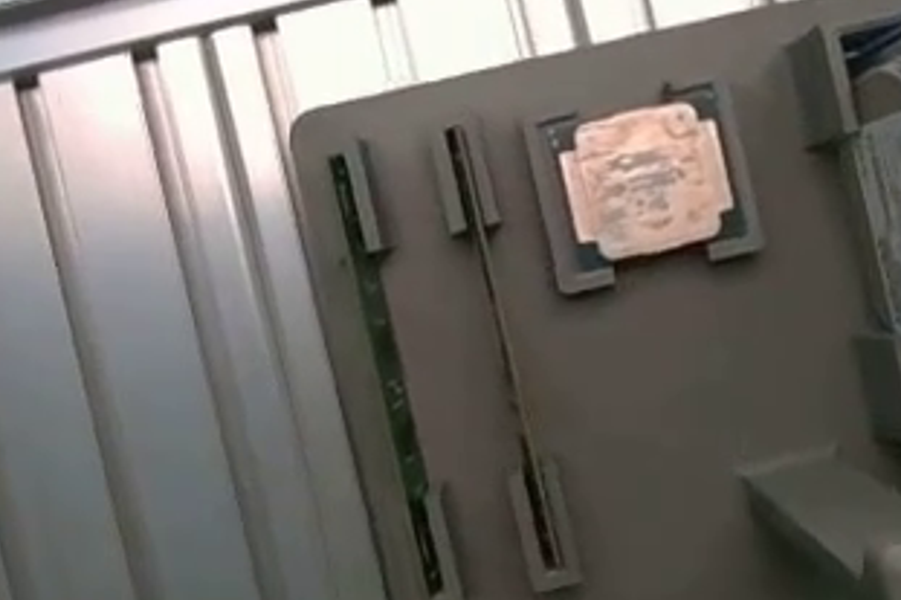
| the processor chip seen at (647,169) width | 2.0 inches |
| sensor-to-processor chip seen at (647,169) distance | 13.8 inches |
